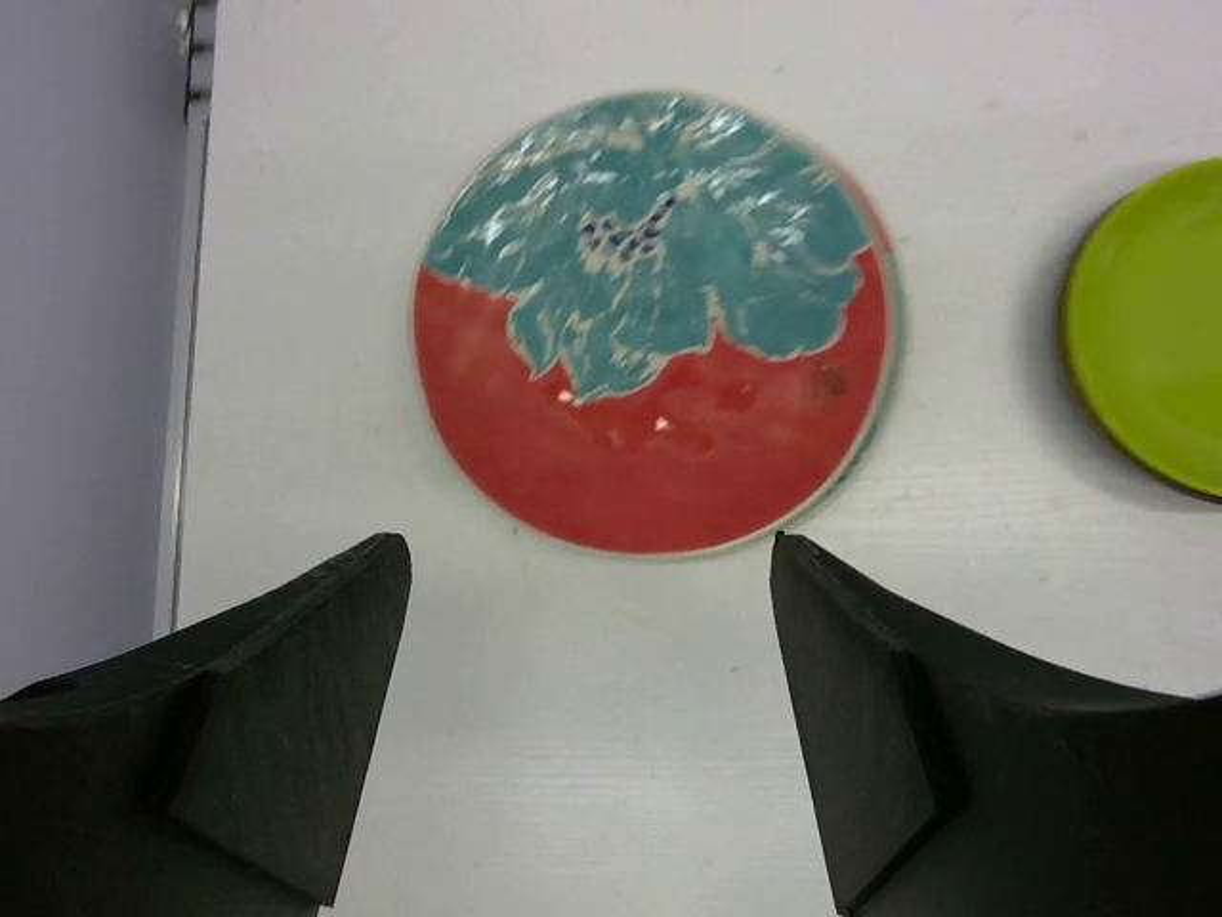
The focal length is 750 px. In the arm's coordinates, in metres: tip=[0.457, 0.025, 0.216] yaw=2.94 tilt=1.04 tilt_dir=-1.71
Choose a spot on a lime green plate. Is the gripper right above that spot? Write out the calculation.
Lime green plate: at (1156, 325)
Where the gripper would land: (651, 569)
Offset right in the picture ≈ 0.226 m
Offset up in the picture ≈ 0.103 m
Picture right, in the arm's axes = (cos(yaw), sin(yaw)) = (cos(2.94), sin(2.94)) = (-0.980, 0.200)
Picture up, in the arm's axes = (-sin(yaw), cos(yaw)) = (-0.200, -0.980)
Move = offset right × picture right + offset up × picture up = 0.226 × (-0.980, 0.200) + 0.103 × (-0.200, -0.980) = (-0.242, -0.056) m
Target = tip + move = (0.457, 0.025) + (-0.242, -0.056) = (0.215, -0.031) m
Distance to move = √((-0.242)² + (-0.056)²) = 0.248 m
Lined up (within 0.02 m)? 0.248 ≥ 0.02, so no
